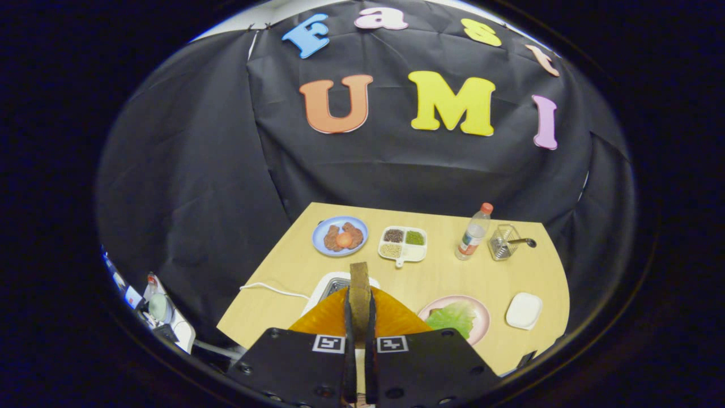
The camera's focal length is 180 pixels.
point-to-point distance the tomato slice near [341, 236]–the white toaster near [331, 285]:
30 cm
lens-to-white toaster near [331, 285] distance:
32 cm
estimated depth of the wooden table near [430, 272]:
51 cm
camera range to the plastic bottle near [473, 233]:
45 cm
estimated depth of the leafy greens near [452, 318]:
34 cm
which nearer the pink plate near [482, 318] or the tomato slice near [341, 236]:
the pink plate
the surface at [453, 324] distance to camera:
32 cm
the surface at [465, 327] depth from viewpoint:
30 cm
